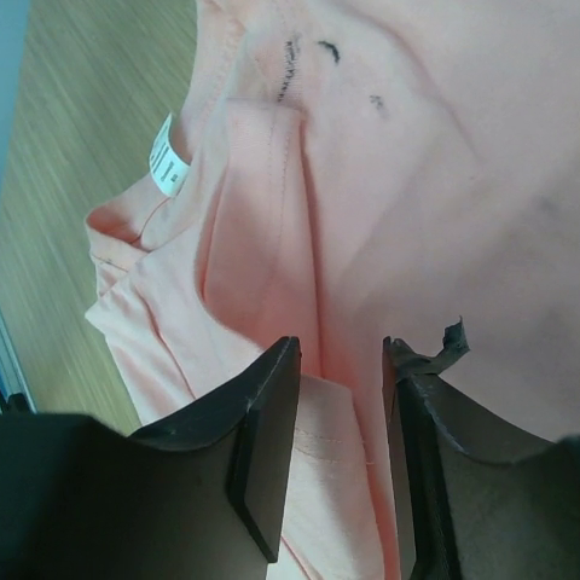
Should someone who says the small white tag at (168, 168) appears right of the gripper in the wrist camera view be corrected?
yes
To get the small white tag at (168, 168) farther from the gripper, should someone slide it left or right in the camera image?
left
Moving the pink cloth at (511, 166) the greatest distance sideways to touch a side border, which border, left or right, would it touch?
left
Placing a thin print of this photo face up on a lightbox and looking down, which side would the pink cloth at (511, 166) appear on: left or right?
right
